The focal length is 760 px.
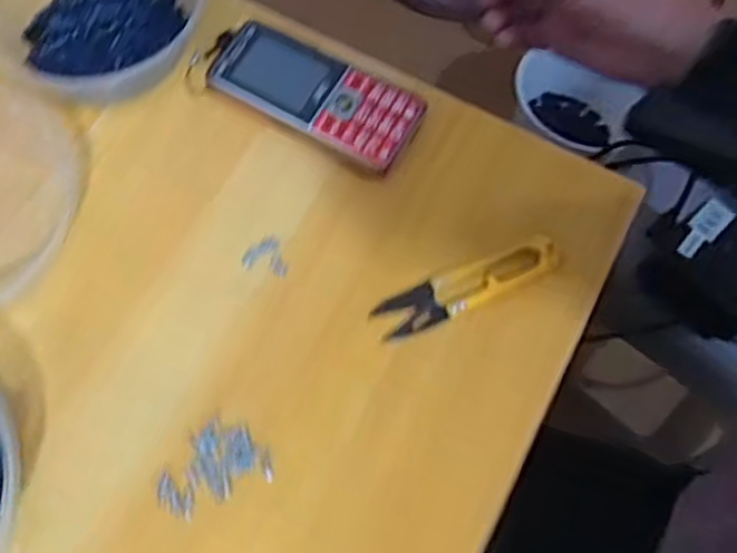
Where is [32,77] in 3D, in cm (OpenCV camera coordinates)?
(-20.3, -12.0, 42.2)

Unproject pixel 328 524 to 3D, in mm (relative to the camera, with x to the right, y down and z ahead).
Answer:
(-24, 121, 412)

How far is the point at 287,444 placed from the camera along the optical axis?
41.8 cm

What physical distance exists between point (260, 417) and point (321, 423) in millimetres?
32

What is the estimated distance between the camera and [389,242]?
0.445 meters

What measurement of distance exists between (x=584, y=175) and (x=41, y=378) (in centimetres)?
32.8

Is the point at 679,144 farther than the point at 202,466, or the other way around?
the point at 679,144

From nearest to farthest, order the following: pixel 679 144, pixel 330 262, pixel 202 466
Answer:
pixel 202 466, pixel 330 262, pixel 679 144

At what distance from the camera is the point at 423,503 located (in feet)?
1.385

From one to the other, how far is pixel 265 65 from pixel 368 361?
7.29 inches

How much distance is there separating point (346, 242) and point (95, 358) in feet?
0.504

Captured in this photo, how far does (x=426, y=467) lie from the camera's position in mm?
428

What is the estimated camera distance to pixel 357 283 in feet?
1.442

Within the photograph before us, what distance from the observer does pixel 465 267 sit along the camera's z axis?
0.445 metres

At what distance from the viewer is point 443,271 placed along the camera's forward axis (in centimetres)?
44.5

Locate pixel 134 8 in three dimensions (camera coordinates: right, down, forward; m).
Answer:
(-0.152, -0.176, 0.463)

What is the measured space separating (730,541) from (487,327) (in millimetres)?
141

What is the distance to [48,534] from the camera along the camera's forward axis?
0.378 metres

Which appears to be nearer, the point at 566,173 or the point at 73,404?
the point at 73,404

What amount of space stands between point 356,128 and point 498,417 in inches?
6.80

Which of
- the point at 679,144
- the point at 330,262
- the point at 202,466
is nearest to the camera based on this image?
the point at 202,466

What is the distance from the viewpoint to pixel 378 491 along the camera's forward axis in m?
0.421

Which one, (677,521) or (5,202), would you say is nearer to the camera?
(5,202)
